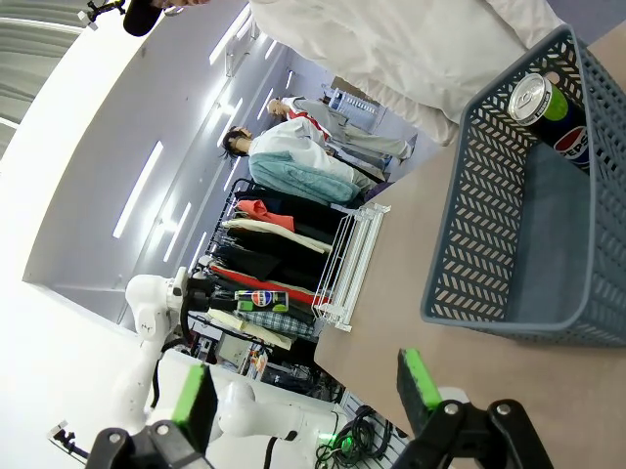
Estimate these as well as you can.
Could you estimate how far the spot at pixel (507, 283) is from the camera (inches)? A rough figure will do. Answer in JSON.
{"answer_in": 17}

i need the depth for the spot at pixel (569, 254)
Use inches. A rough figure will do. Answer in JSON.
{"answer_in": 14}

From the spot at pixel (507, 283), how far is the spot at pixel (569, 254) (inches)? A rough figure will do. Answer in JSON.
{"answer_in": 4}

